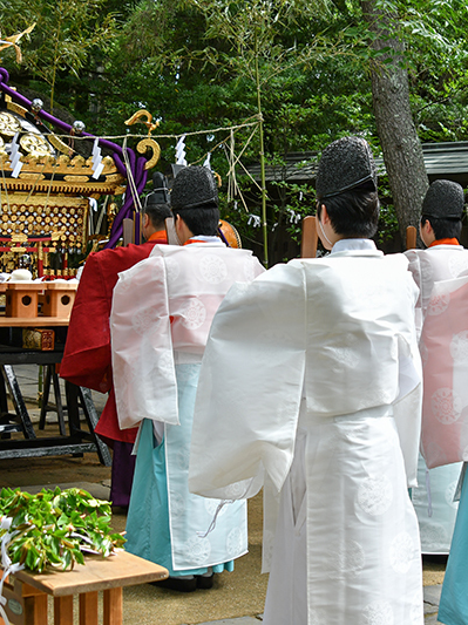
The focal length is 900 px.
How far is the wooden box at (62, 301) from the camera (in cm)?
648.8
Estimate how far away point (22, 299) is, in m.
6.39
